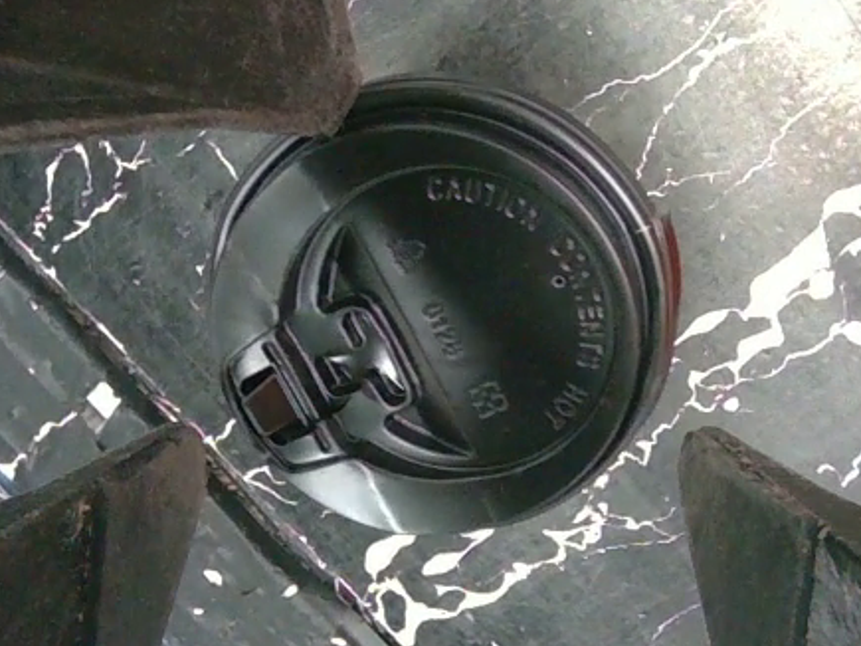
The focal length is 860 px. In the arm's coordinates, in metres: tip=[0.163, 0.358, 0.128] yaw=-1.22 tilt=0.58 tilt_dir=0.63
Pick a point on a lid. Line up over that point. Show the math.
Lid: pixel (454, 323)
Where the gripper would land: (449, 415)
Gap right in the image ≈ 0.001 m
Gap up in the image ≈ 0.018 m
Image right, in the arm's axes = (cos(yaw), sin(yaw)) = (cos(-1.22), sin(-1.22)) = (0.344, -0.939)
Image up, in the arm's axes = (-sin(yaw), cos(yaw)) = (0.939, 0.344)
Move = gap right × image right + gap up × image up = 0.001 × (0.344, -0.939) + 0.018 × (0.939, 0.344) = (0.017, 0.005) m
New position = tip + move = (0.163, 0.358) + (0.017, 0.005) = (0.180, 0.363) m
Distance to move = √(0.017² + 0.005²) = 0.018 m
Lined up before the move (within 0.02 m)? 0.018 < 0.02, so yes
